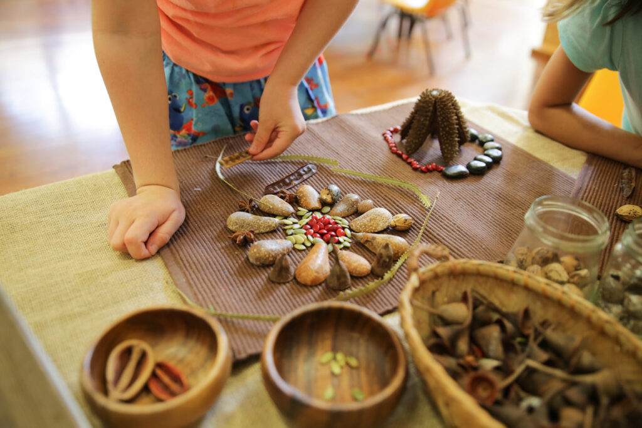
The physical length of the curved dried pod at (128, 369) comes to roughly 1.8 inches.
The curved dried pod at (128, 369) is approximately 1.2 inches in width.
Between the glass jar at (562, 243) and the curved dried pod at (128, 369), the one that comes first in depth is the curved dried pod.
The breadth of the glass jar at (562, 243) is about 3.5 inches.
